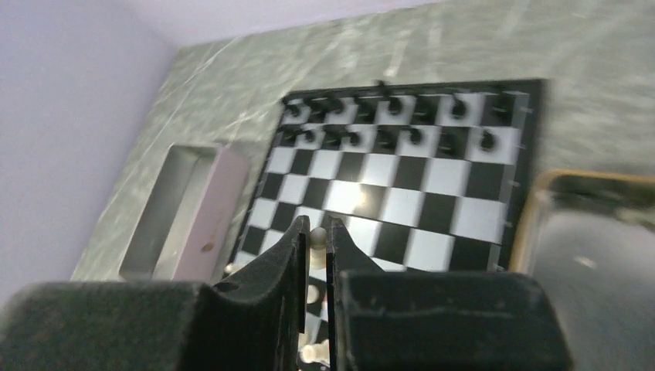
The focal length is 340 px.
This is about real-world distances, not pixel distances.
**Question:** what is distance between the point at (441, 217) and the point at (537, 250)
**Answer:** 7.1 centimeters.

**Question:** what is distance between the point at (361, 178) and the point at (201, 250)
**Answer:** 21.0 centimeters.

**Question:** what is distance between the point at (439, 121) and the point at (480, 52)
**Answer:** 9.0 centimeters.

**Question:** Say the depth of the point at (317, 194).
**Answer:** 34.5 centimeters.

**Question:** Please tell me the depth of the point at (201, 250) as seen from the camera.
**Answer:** 39.2 centimeters.

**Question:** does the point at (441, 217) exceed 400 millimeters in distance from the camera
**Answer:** No.

